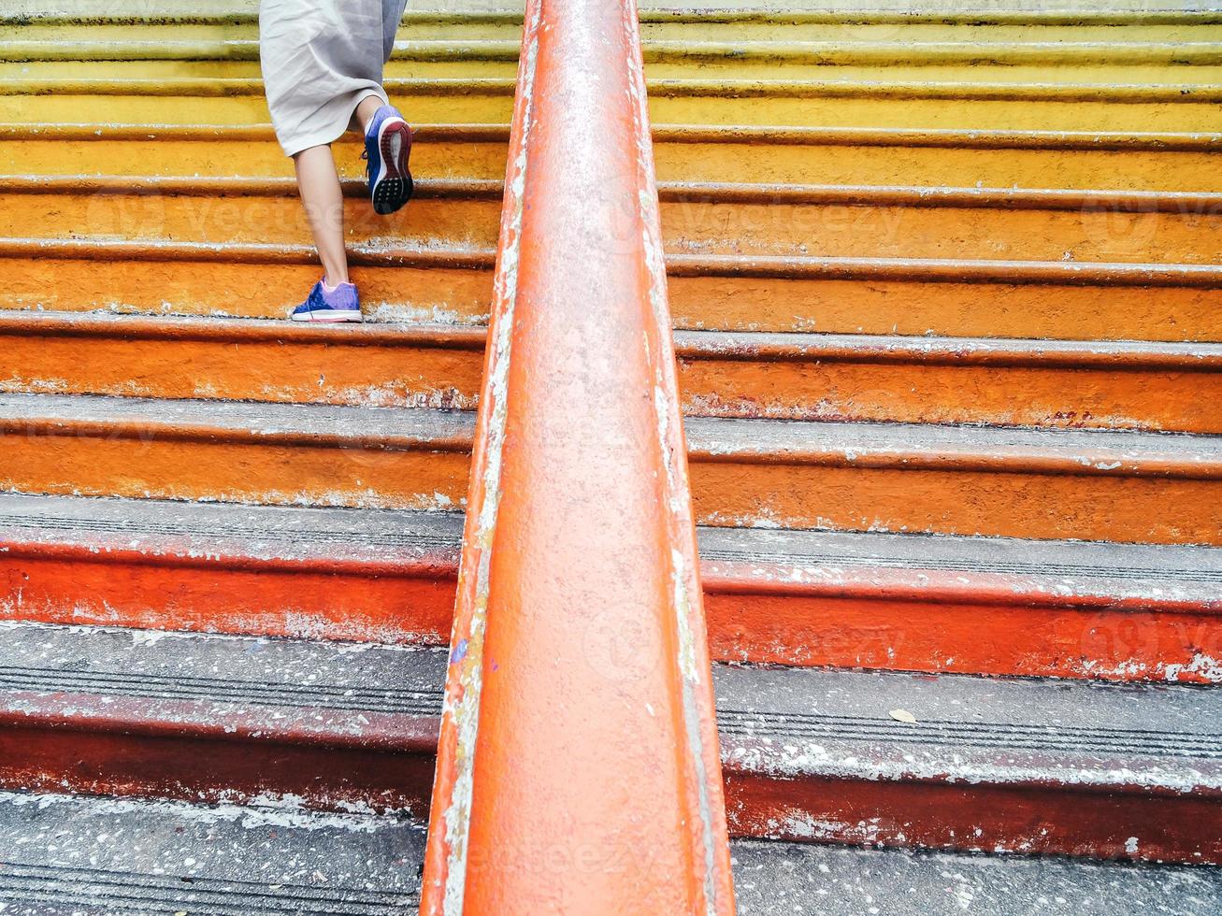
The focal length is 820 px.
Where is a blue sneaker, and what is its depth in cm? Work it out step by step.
Position in the image: (389, 160)
Edge pixels: (387, 106), (389, 213)
Size in the image = √((389 − 387)² + (213 − 106)²) = 107 px
Actual size ≈ 24.0 cm
Depth = focal length × actual size / size in the image = 820 × 24.0 / 107 = 183.9 cm
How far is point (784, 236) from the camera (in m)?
1.995
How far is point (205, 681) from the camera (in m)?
1.303
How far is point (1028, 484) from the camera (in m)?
1.506
